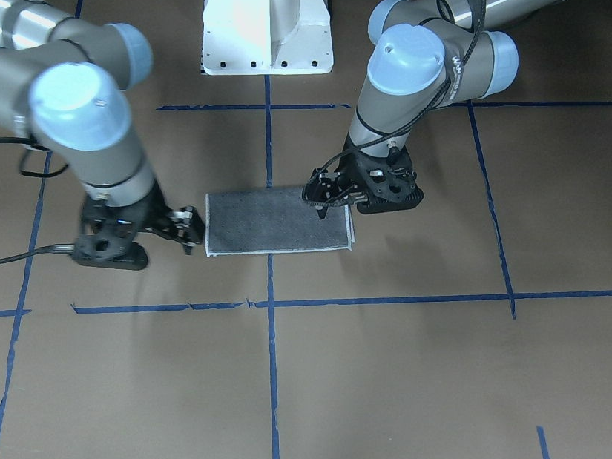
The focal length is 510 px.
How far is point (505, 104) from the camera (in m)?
1.024
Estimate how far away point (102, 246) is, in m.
0.564
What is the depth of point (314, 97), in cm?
101.2
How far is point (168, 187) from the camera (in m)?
0.914
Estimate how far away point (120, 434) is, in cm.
74.7
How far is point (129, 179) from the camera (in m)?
0.546
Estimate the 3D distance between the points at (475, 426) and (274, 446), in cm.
30.3
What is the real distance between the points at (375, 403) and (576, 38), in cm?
90.2
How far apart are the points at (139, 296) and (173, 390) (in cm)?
16.4
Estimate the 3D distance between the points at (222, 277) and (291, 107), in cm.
37.5
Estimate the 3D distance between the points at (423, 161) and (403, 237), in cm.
17.0
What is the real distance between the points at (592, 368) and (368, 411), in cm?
36.7
